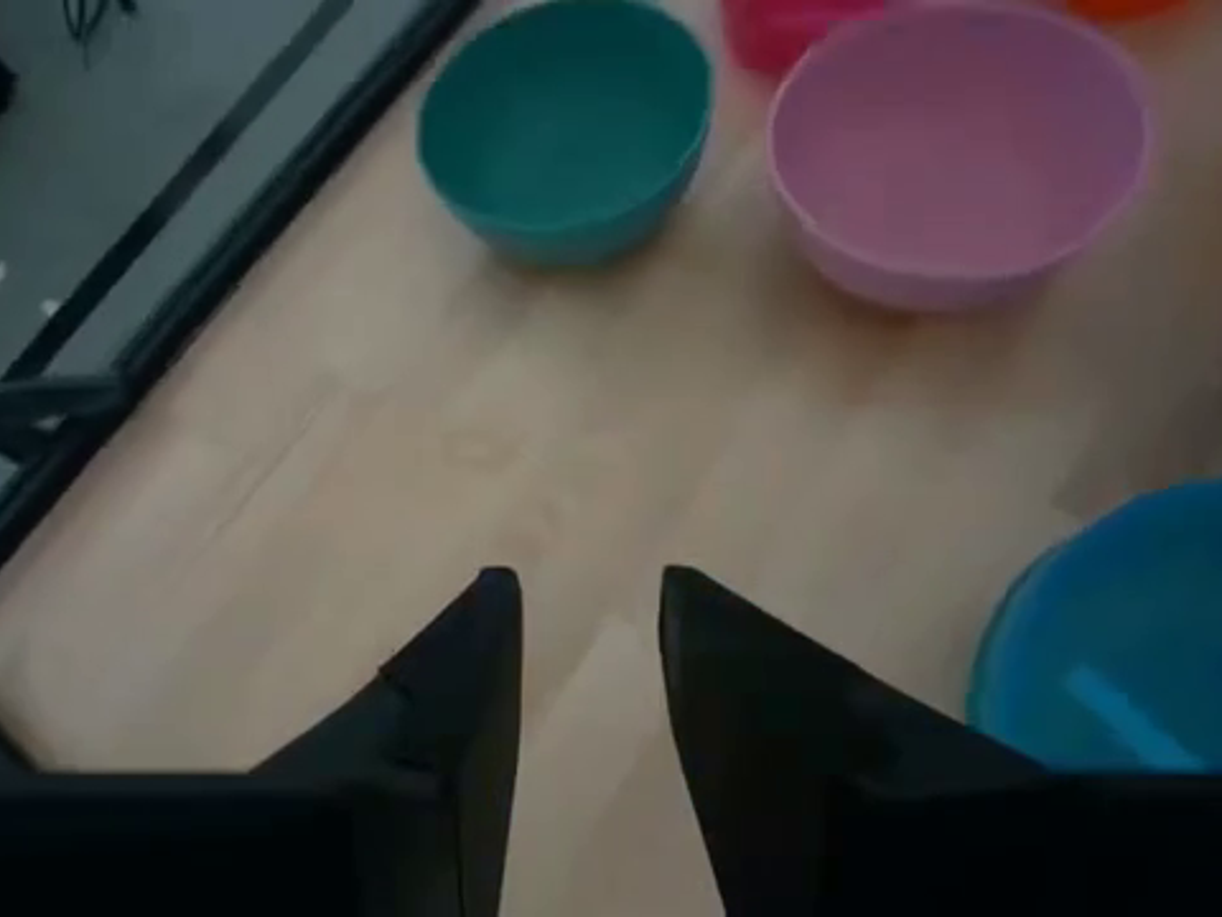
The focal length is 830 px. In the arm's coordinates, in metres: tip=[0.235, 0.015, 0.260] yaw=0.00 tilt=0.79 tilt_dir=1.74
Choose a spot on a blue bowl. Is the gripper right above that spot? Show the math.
Blue bowl: pixel (1108, 689)
Going straight down, the gripper lands at: (655, 769)
Offset right in the picture: about 0.155 m
Offset up in the picture: about 0.018 m
Picture right, in the arm's axes = (cos(yaw), sin(yaw)) = (cos(0.00), sin(0.00)) = (1.000, 0.000)
Picture up, in the arm's axes = (-sin(yaw), cos(yaw)) = (0.000, 1.000)
Move = offset right * picture right + offset up * picture up = 0.155 * (1.000, 0.000) + 0.018 * (0.000, 1.000) = (0.155, 0.018) m
New position = tip + move = (0.235, 0.015) + (0.155, 0.018) = (0.390, 0.033) m
Distance to move = sqrt(0.155^2 + 0.018^2) = 0.156 m
Lined up (within 0.02 m)? 0.156 >= 0.02, so no
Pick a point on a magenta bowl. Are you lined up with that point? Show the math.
Magenta bowl: pixel (961, 115)
Going straight down, the gripper lands at: (655, 769)
Offset right in the picture: about 0.169 m
Offset up in the picture: about 0.292 m
Picture right, in the arm's axes = (cos(yaw), sin(yaw)) = (cos(0.00), sin(0.00)) = (1.000, 0.000)
Picture up, in the arm's axes = (-sin(yaw), cos(yaw)) = (0.000, 1.000)
Move = offset right * picture right + offset up * picture up = 0.169 * (1.000, 0.000) + 0.292 * (0.000, 1.000) = (0.169, 0.292) m
New position = tip + move = (0.235, 0.015) + (0.169, 0.292) = (0.404, 0.307) m
Distance to move = sqrt(0.169^2 + 0.292^2) = 0.337 m
Lined up (within 0.02 m)? 0.337 >= 0.02, so no
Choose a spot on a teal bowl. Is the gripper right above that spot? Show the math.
Teal bowl: pixel (563, 113)
Going straight down, the gripper lands at: (655, 769)
Offset right in the picture: about -0.027 m
Offset up in the picture: about 0.345 m
Picture right, in the arm's axes = (cos(yaw), sin(yaw)) = (cos(0.00), sin(0.00)) = (1.000, 0.000)
Picture up, in the arm's axes = (-sin(yaw), cos(yaw)) = (0.000, 1.000)
Move = offset right * picture right + offset up * picture up = -0.027 * (1.000, 0.000) + 0.345 * (0.000, 1.000) = (-0.027, 0.345) m
New position = tip + move = (0.235, 0.015) + (-0.027, 0.345) = (0.208, 0.360) m
Distance to move = sqrt((-0.027)^2 + 0.345^2) = 0.346 m
Lined up (within 0.02 m)? 0.346 >= 0.02, so no
